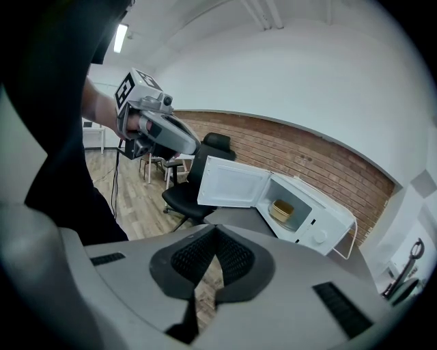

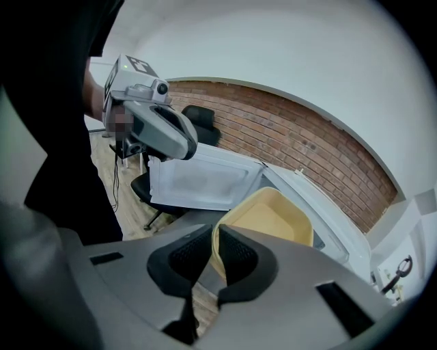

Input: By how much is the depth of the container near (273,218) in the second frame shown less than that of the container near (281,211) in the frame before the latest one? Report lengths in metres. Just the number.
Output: 0.283
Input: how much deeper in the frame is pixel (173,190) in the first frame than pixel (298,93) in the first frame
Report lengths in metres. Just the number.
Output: 0.424
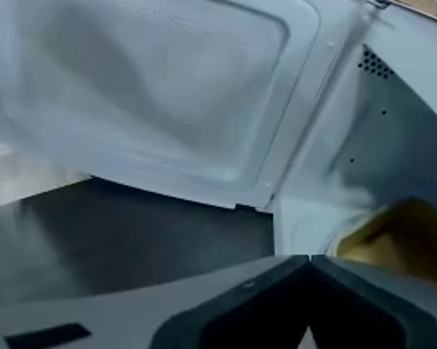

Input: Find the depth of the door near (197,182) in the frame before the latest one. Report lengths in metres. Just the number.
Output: 0.315
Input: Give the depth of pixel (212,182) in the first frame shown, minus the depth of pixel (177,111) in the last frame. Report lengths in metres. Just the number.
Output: 0.258
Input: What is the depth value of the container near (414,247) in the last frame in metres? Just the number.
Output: 0.202
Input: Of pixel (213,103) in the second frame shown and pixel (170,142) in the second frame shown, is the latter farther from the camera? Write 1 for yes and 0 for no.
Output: 0
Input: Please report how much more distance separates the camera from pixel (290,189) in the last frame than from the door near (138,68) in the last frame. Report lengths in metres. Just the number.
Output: 0.059
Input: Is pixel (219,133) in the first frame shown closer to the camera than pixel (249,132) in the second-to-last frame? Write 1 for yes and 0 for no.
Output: 0
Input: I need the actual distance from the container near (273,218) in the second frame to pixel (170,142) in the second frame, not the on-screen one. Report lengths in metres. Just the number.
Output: 0.197
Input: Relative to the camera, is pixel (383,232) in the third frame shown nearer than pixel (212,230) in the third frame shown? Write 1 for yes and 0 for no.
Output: 1
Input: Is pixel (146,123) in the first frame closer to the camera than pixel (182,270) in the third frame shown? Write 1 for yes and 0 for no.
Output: 1
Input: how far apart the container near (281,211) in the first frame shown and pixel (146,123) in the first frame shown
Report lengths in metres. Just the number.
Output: 0.587
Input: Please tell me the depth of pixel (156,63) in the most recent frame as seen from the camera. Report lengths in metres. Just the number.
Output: 0.194
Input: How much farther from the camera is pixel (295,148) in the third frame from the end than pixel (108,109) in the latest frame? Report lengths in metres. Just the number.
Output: 0.590
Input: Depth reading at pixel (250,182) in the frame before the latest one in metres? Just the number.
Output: 0.372
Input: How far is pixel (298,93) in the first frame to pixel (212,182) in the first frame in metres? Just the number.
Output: 1.033
